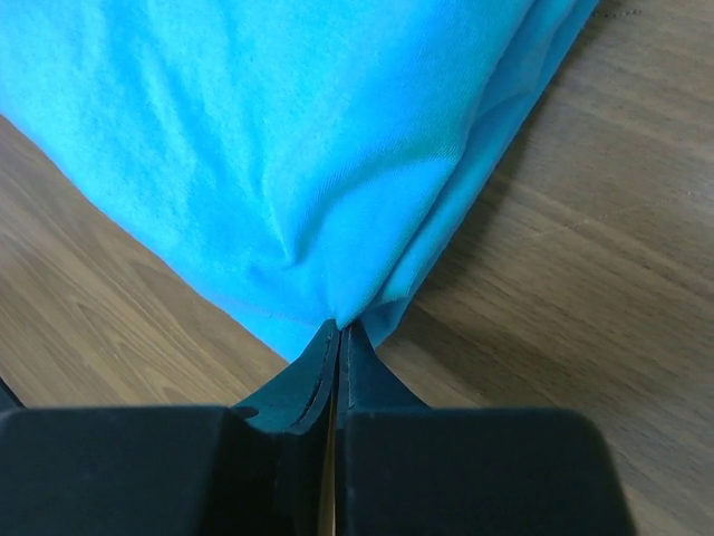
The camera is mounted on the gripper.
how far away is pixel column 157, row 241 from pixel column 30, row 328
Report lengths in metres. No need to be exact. 0.27 m.
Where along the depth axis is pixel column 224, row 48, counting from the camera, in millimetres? 142 mm.
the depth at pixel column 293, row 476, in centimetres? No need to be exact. 5 cm.
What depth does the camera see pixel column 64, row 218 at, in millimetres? 271 mm.
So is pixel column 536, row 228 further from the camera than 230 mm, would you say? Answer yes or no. No.
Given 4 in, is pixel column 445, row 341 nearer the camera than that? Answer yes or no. No.
